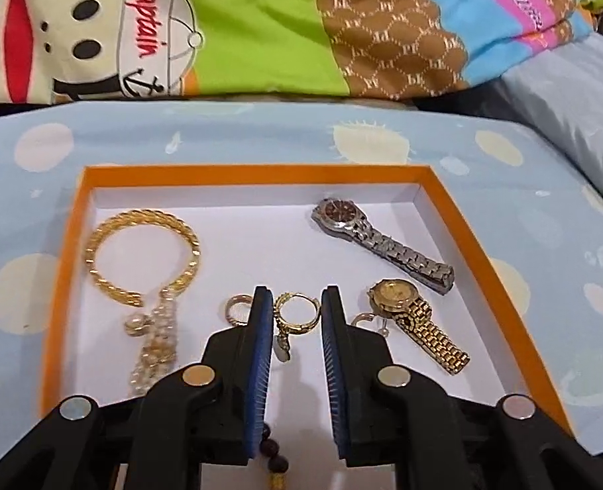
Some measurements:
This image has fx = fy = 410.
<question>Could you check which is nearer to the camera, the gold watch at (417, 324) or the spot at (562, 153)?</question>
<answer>gold watch at (417, 324)</answer>
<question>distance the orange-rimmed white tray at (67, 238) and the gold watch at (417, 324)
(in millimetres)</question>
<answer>173</answer>
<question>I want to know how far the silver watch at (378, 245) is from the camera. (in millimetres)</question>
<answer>230</answer>
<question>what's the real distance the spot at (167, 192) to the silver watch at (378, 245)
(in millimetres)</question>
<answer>122</answer>
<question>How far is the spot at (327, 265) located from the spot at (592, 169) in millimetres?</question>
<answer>301</answer>
